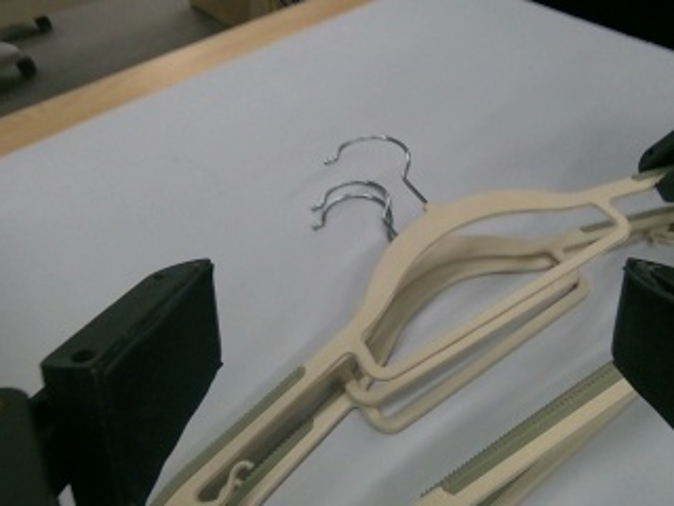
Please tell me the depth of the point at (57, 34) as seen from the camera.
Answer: around 181.7 cm
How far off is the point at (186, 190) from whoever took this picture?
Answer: around 33.3 cm
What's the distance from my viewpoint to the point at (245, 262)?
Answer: around 28.8 cm
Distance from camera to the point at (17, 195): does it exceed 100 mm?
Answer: yes
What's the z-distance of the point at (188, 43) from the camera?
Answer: around 173.9 cm
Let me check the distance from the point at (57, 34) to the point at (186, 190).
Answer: around 193.5 cm
